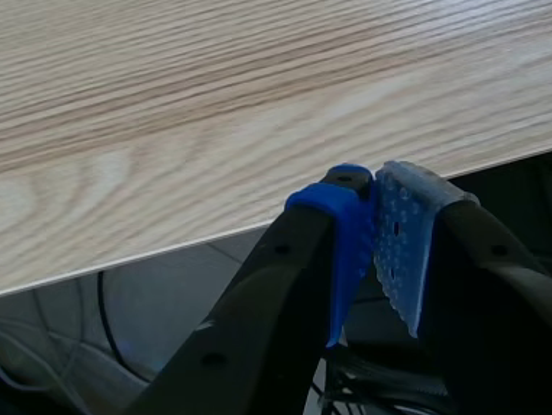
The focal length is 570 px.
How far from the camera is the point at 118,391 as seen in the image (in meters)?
0.909

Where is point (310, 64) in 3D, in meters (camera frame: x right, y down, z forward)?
(0.011, -0.045, 0.177)

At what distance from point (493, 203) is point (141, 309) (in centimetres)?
65.6

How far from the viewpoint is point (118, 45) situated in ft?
0.609

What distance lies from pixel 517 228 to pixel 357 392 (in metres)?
0.153

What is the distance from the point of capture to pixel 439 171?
0.171 m

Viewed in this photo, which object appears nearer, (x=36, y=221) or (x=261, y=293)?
(x=261, y=293)

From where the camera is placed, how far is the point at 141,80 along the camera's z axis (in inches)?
7.25

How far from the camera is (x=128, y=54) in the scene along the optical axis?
0.185 metres

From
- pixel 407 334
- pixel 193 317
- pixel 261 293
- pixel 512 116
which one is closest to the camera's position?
pixel 261 293

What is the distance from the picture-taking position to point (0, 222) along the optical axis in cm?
18.9

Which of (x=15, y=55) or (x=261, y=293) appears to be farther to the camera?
(x=15, y=55)

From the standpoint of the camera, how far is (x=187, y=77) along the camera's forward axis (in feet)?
0.598

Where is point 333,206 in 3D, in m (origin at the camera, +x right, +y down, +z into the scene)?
(0.011, 0.000, 0.103)

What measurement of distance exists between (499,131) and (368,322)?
0.769 ft

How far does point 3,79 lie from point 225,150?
7.7 cm

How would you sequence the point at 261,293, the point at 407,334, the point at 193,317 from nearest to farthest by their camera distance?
the point at 261,293 → the point at 407,334 → the point at 193,317

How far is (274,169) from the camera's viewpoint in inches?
7.00

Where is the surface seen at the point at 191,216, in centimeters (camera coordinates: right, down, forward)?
(-2.6, 0.3, 18.1)

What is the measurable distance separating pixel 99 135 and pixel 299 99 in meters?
0.065

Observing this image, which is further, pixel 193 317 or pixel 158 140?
pixel 193 317

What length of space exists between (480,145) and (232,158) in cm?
7.7

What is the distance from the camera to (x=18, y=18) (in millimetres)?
191
